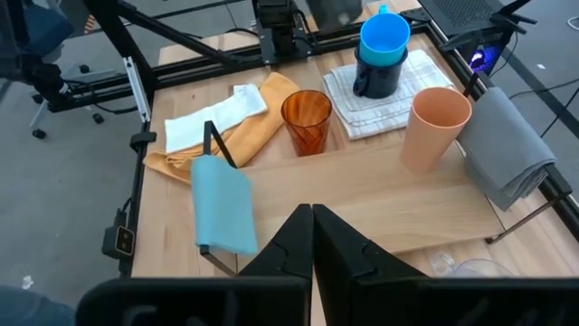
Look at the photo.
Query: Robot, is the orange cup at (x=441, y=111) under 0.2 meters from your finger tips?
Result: No
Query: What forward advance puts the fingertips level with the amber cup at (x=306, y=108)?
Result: Looks like 17.4 inches.
